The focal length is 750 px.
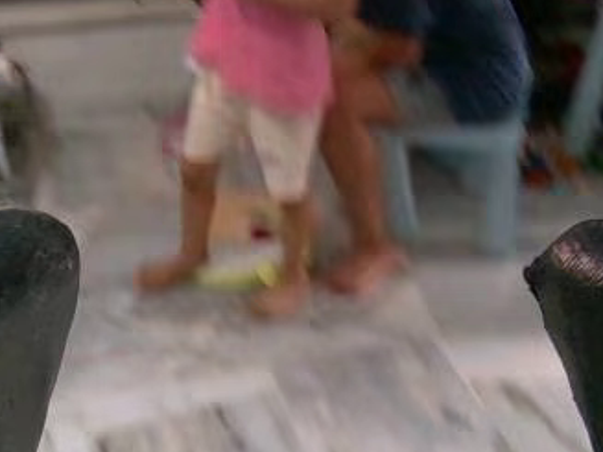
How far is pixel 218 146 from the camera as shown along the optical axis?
1.286 meters

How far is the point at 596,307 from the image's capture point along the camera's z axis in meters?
0.091

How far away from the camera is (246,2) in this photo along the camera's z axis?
1.128m

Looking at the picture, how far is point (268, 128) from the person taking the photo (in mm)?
1208

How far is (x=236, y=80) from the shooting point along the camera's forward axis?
117.8 centimetres

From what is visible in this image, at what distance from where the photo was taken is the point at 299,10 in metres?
1.070

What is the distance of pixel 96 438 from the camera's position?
1.144 metres

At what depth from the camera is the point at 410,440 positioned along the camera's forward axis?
1.189m

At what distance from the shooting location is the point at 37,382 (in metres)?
0.090
